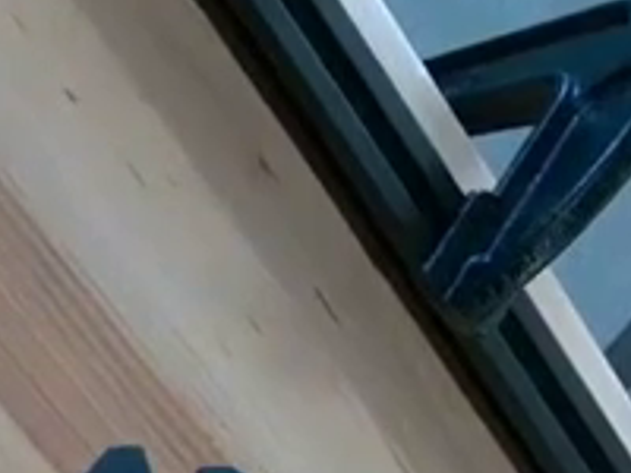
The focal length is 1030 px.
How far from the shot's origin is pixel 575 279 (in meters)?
1.48

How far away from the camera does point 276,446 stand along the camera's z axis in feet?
0.84

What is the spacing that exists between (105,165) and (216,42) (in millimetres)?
42

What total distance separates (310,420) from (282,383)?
1.3 cm

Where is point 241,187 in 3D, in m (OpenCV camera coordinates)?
(-0.019, -0.012, 0.255)

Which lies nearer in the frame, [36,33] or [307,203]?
[36,33]

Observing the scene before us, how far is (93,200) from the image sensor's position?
0.23m

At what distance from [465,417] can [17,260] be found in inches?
5.12

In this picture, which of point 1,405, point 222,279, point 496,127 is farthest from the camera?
point 496,127

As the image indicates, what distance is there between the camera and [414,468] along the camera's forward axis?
0.28m

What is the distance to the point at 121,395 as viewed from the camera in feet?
0.77

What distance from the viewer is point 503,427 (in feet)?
0.96

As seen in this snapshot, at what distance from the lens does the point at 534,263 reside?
25.1cm

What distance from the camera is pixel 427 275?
0.26 meters

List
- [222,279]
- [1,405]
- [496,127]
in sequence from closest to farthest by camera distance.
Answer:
[1,405], [222,279], [496,127]

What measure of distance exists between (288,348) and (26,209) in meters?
0.07

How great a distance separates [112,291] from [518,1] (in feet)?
4.20

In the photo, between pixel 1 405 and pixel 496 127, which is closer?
pixel 1 405

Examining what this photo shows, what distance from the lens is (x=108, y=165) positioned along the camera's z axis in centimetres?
23.7

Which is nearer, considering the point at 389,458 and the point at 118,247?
the point at 118,247

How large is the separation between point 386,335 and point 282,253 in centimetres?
3.7

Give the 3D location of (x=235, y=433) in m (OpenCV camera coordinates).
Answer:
(-0.020, 0.048, 0.250)

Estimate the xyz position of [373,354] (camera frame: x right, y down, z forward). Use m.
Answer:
(0.014, 0.031, 0.272)
